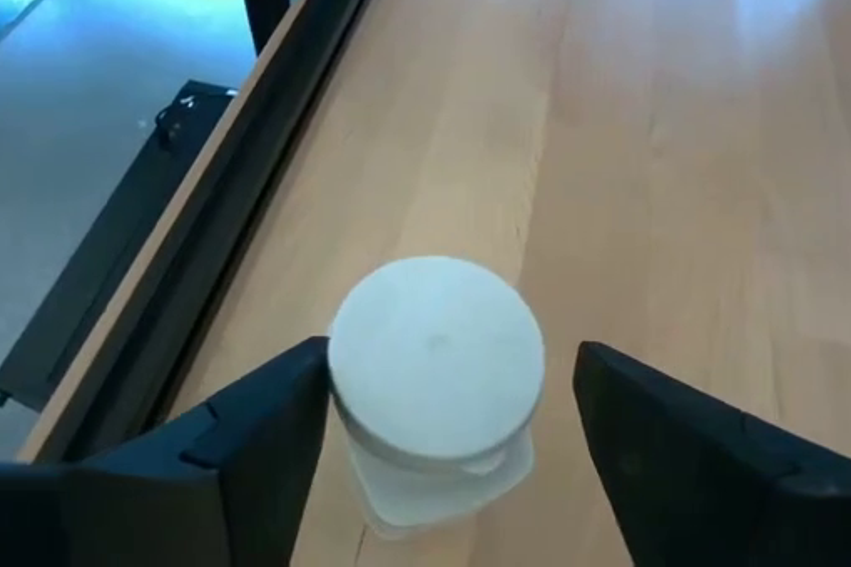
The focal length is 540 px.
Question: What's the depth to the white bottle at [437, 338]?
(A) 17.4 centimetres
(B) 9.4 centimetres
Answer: (B) 9.4 centimetres

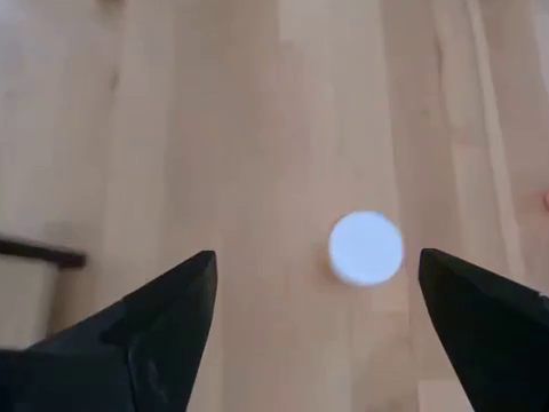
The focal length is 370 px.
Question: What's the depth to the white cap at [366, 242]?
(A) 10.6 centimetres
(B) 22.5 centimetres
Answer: (B) 22.5 centimetres

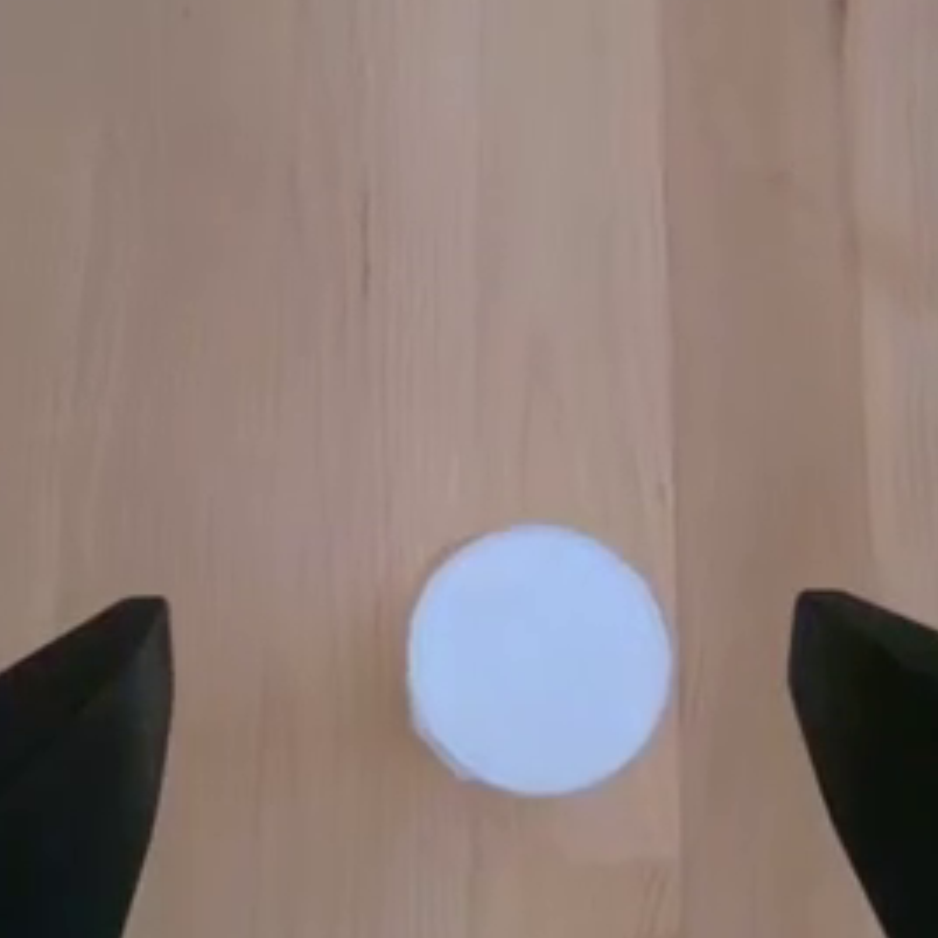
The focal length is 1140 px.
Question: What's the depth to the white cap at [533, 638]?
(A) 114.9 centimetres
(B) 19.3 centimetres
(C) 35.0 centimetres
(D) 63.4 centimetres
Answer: (B) 19.3 centimetres

